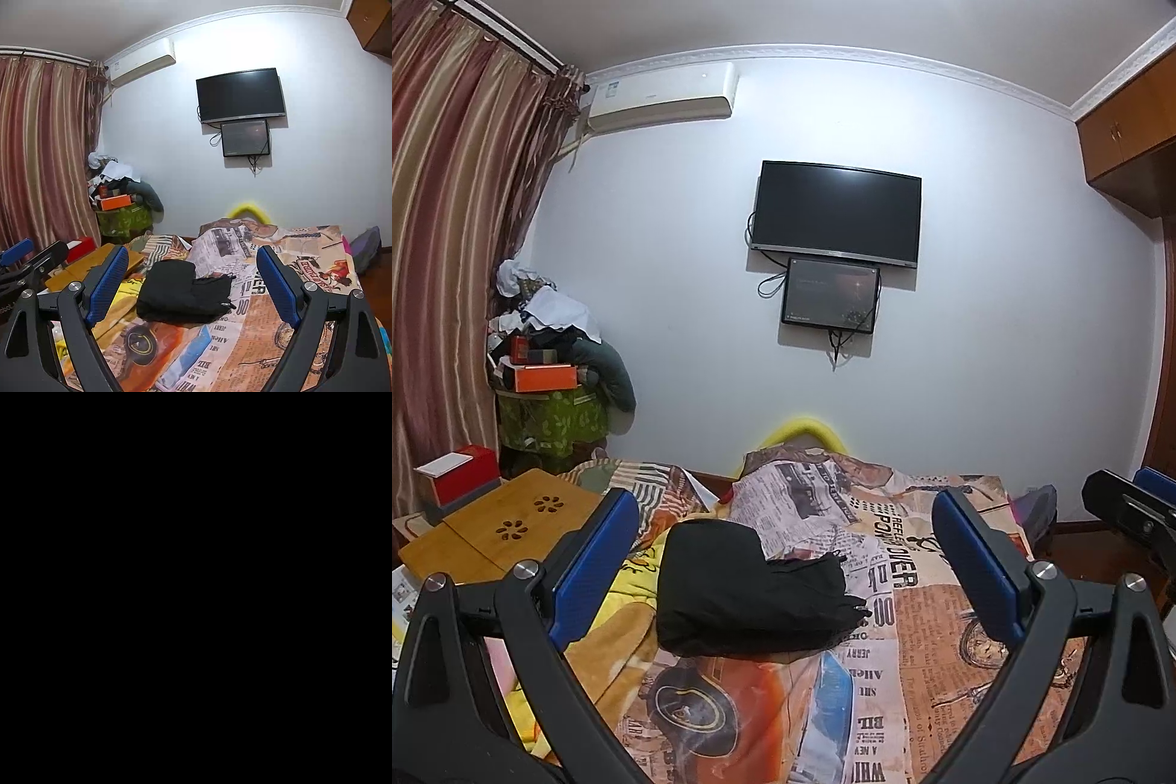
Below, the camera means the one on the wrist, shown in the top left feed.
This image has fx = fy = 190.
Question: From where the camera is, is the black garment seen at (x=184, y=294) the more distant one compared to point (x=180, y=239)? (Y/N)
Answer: N

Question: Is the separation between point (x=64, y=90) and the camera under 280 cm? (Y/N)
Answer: Y

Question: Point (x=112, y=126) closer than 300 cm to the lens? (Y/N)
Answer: Y

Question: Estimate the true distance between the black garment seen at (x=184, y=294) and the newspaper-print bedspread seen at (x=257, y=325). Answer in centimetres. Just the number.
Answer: 22.2

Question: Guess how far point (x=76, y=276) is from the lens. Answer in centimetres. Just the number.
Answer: 71.1

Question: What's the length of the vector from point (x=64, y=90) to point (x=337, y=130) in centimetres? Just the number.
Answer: 266.5

